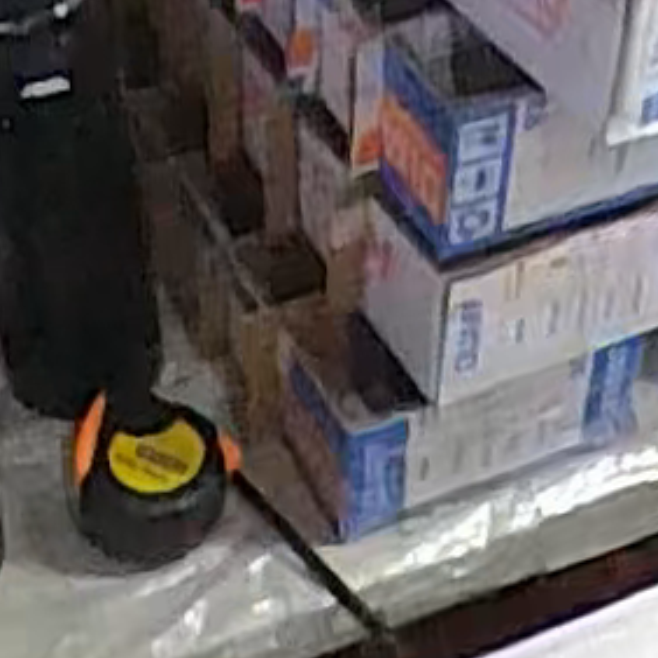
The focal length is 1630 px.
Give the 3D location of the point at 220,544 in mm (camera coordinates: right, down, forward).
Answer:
(-50, 98, 752)

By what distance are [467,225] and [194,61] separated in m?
0.200

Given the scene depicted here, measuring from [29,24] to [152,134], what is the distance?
0.571 feet

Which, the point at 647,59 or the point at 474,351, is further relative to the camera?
the point at 474,351

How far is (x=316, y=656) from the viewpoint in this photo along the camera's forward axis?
73.4cm

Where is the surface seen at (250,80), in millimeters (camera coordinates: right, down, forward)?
(-37, -118, 770)

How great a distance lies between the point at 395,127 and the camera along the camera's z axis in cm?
66.0

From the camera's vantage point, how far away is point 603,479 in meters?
0.791

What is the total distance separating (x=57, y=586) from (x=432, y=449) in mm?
182

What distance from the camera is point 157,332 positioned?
870 mm

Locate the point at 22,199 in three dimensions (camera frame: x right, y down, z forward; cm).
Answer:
(-14.7, -6.2, 78.4)

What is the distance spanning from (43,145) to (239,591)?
0.720 feet

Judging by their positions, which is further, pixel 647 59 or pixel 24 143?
pixel 24 143

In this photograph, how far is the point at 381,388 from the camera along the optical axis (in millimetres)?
798

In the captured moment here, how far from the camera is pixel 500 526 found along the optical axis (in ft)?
2.529

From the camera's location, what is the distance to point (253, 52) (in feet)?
2.492

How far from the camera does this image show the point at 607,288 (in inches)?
27.82

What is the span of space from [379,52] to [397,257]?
105 mm

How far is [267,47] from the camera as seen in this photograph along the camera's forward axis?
754 mm

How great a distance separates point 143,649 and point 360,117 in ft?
0.817
